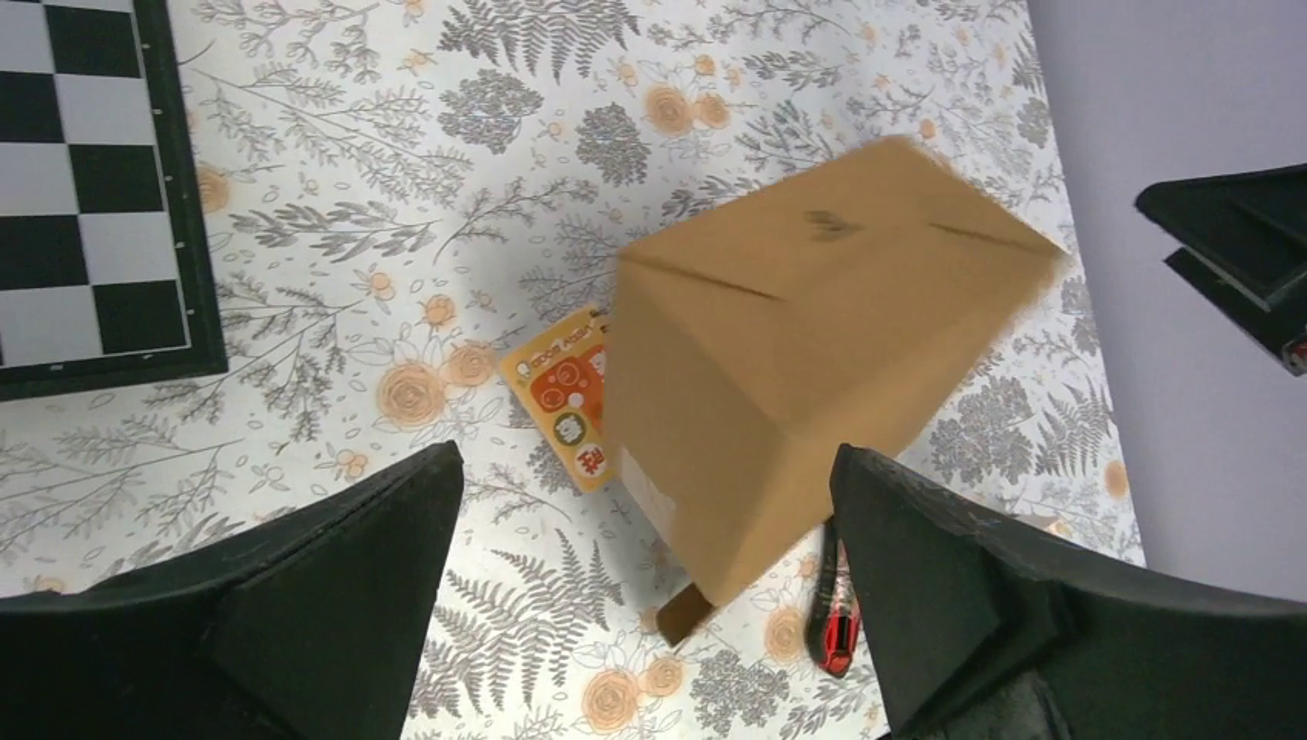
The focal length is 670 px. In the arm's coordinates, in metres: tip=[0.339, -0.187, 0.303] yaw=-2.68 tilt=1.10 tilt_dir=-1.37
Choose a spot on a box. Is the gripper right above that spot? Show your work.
Box: at (814, 307)
Where the gripper would land: (434, 475)
Offset right in the picture ~ 0.105 m
Offset up in the picture ~ 0.064 m
Picture right, in the arm's axes = (cos(yaw), sin(yaw)) = (cos(-2.68), sin(-2.68)) = (-0.895, -0.445)
Picture up, in the arm's axes = (-sin(yaw), cos(yaw)) = (0.445, -0.895)
Move = offset right * picture right + offset up * picture up = 0.105 * (-0.895, -0.445) + 0.064 * (0.445, -0.895) = (-0.065, -0.104) m
Goal = tip + move = (0.339, -0.187) + (-0.065, -0.104) = (0.274, -0.291) m
Length of the move = sqrt((-0.065)**2 + (-0.104)**2) = 0.123 m
Lined up (within 0.02 m)? 0.123 >= 0.02, so no
